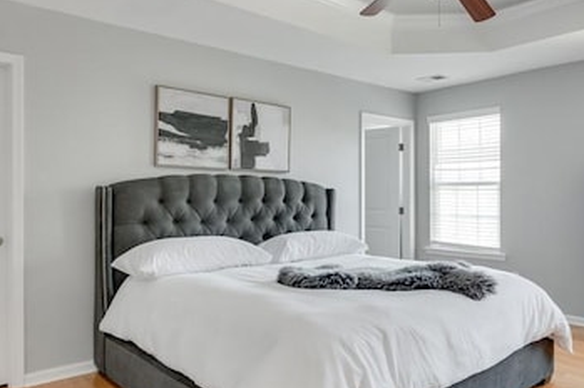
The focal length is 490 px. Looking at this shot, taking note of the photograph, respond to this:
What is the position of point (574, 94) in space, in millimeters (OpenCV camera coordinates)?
(2549, -895, 4214)

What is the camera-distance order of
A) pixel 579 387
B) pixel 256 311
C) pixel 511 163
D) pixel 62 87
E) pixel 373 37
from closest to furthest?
pixel 256 311 < pixel 579 387 < pixel 62 87 < pixel 373 37 < pixel 511 163

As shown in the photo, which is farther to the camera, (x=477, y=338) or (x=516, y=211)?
(x=516, y=211)

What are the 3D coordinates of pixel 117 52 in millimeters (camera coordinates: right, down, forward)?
(-1175, -969, 3575)

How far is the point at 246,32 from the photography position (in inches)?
143

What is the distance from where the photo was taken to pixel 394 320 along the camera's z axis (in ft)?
6.67

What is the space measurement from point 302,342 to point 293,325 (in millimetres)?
111

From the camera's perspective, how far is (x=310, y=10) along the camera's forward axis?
11.7 feet

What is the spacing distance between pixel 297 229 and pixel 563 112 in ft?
8.67

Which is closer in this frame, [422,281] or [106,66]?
[422,281]

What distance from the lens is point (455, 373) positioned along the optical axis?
2136mm

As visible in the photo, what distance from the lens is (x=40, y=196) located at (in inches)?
129

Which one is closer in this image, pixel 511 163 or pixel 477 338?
pixel 477 338

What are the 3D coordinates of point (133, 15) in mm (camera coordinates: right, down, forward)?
(-1018, -1162, 3390)

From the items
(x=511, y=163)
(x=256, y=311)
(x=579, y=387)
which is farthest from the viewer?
(x=511, y=163)

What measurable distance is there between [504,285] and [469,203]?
2639mm

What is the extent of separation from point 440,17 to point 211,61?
188cm

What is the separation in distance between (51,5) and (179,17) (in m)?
0.76

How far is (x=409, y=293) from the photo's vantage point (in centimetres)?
237

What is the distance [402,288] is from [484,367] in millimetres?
537

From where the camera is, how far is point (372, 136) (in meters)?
5.85

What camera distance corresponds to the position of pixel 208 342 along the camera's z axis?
219 centimetres

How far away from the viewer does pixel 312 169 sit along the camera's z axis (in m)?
4.65
